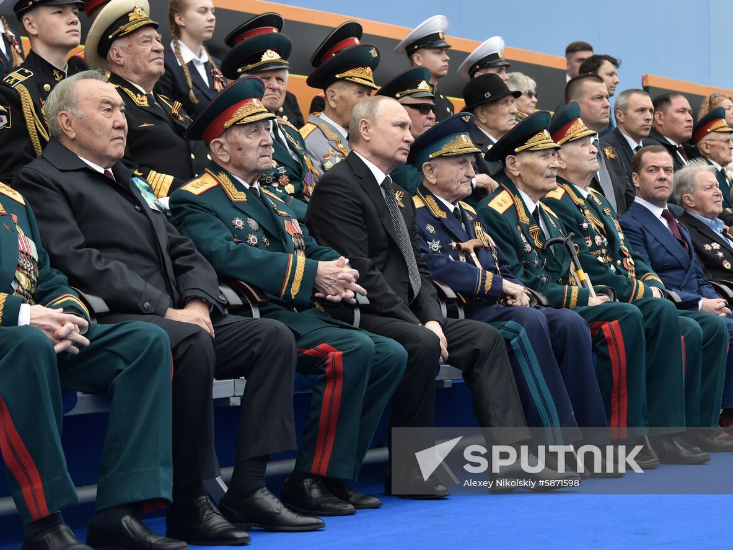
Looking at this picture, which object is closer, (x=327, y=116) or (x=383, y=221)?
(x=383, y=221)

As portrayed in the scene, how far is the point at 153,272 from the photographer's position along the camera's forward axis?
131 inches

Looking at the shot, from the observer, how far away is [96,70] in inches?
146

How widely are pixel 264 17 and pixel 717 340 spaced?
2576mm

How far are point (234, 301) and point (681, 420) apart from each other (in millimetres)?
2189

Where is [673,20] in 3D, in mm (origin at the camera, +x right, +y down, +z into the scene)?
(2735, -2271, 9641)

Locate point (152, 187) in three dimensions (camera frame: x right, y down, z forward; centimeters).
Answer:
(-77, -31, 385)

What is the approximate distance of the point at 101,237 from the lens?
326cm

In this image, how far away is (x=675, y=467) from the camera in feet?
14.4

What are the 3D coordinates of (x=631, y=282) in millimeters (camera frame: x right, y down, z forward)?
(1190, 33, 4854)

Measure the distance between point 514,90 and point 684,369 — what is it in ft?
7.01

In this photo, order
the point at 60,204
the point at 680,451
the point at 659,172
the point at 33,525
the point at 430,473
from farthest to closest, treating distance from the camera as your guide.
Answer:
the point at 659,172
the point at 680,451
the point at 430,473
the point at 60,204
the point at 33,525

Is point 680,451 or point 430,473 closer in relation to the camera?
point 430,473

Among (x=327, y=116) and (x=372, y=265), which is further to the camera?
(x=327, y=116)

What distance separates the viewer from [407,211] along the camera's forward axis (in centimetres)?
432

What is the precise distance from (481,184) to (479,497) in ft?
6.01

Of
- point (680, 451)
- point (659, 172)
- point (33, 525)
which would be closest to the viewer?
point (33, 525)

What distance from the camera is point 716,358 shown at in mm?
4991

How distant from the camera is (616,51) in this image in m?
9.01

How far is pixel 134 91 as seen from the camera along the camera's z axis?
4192 millimetres

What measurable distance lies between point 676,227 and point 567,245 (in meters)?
1.11

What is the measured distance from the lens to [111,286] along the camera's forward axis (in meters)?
3.09

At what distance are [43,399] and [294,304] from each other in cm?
127
